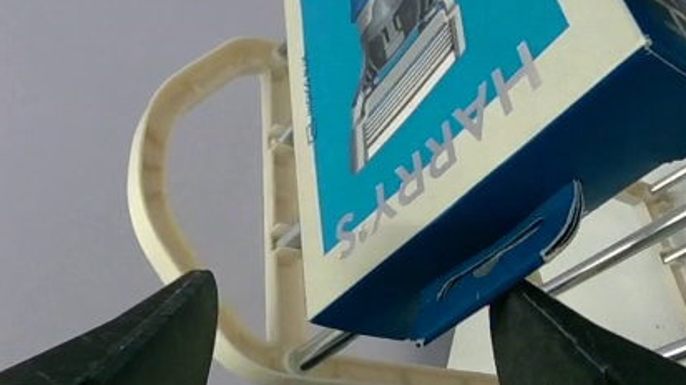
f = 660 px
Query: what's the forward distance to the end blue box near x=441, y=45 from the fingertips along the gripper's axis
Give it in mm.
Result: Around 44 millimetres
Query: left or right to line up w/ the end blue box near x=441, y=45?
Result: Right
